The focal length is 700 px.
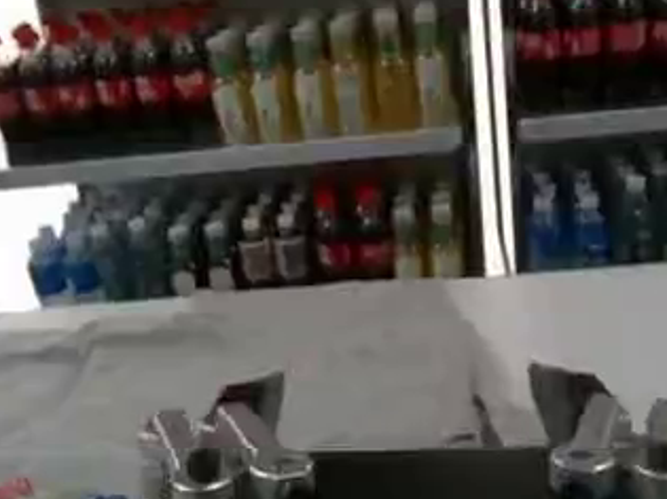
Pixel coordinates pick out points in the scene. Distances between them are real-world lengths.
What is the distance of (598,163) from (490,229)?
32.5cm

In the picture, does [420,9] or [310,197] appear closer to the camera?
[420,9]

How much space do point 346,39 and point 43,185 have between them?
0.629 m

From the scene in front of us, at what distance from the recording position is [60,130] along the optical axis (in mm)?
1342

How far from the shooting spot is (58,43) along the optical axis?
4.274 feet

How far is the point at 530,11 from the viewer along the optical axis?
111.2 cm

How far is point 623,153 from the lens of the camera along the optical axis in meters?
1.312

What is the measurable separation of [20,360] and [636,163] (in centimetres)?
112.6

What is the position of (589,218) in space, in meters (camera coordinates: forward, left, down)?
(1.203, -0.453, -0.054)

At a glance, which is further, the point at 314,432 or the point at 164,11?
the point at 164,11

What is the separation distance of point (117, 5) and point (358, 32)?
0.636 m

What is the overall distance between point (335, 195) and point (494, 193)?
316 mm

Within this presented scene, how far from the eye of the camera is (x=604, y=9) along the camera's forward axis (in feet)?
3.669

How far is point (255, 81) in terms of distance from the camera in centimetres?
123.6

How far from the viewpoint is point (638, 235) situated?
1194 mm

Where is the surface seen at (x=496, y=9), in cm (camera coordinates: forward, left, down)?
(101.1, -24.1, -35.4)

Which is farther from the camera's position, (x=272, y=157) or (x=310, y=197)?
(x=310, y=197)

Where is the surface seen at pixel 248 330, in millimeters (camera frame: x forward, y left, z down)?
(482, 56, 55)

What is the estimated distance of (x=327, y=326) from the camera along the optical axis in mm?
468

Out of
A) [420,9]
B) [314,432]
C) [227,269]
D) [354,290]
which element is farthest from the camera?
[227,269]

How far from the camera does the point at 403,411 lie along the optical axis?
370 mm

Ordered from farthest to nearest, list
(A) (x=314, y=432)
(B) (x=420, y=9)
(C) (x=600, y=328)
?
1. (B) (x=420, y=9)
2. (C) (x=600, y=328)
3. (A) (x=314, y=432)

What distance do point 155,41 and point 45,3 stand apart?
1.573ft
